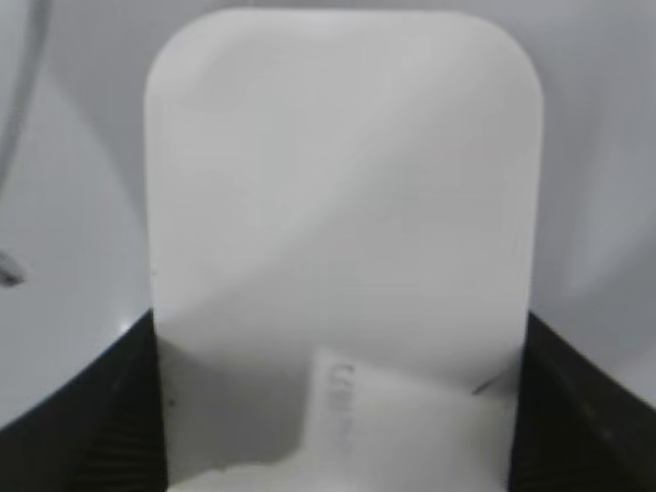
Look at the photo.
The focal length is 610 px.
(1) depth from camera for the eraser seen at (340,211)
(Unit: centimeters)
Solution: 9.3 centimeters
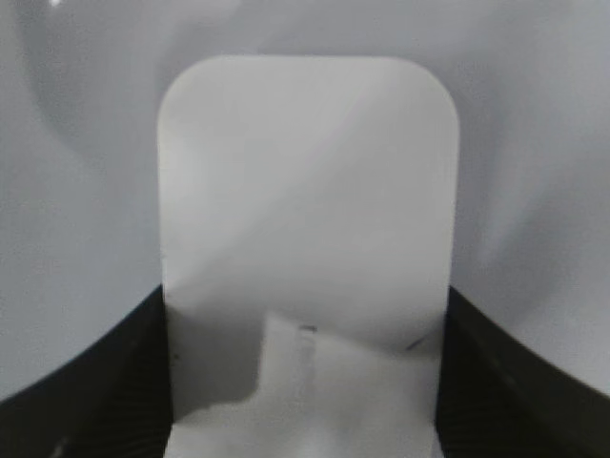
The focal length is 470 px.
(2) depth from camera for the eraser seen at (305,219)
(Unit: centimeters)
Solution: 9.4 centimeters
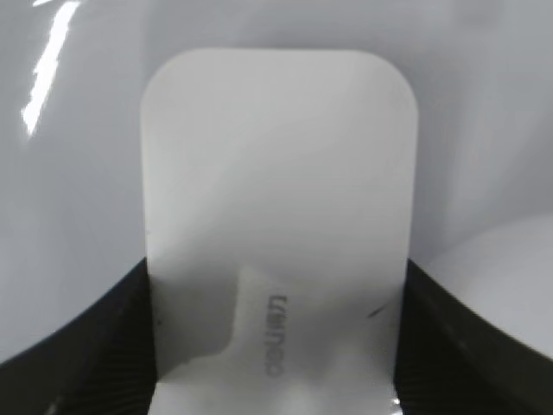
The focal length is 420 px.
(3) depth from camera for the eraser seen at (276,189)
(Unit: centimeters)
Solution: 9.4 centimeters
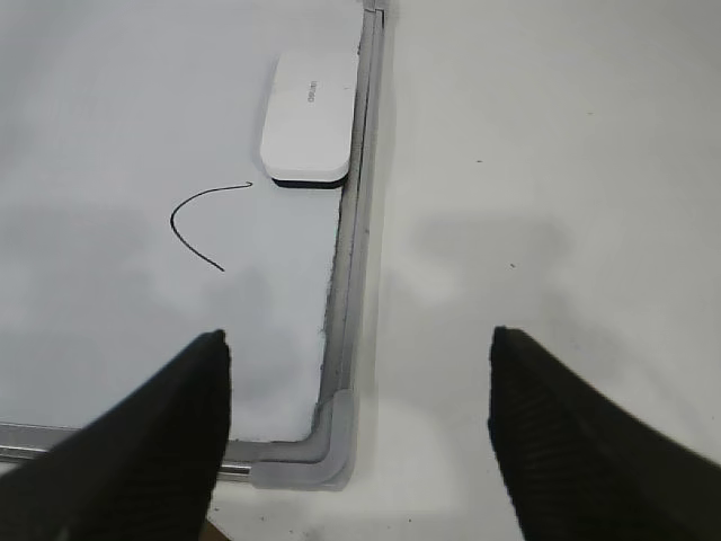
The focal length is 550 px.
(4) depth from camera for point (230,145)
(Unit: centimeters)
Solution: 41.1 centimeters
